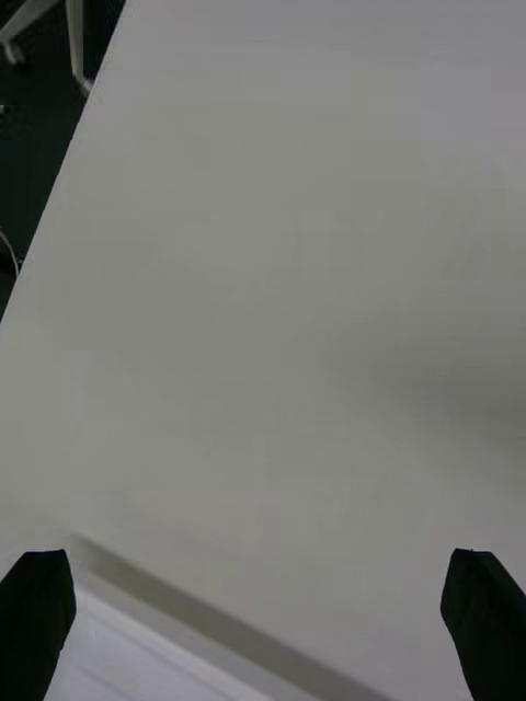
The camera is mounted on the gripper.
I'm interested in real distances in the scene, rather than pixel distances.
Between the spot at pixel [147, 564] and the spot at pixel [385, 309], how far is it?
approx. 0.286 meters
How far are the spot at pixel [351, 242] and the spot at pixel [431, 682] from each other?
approx. 0.329 meters
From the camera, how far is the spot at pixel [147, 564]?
approx. 0.354 meters
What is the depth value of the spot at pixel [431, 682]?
approx. 0.289 meters
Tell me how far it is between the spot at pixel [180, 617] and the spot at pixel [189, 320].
approx. 0.245 meters
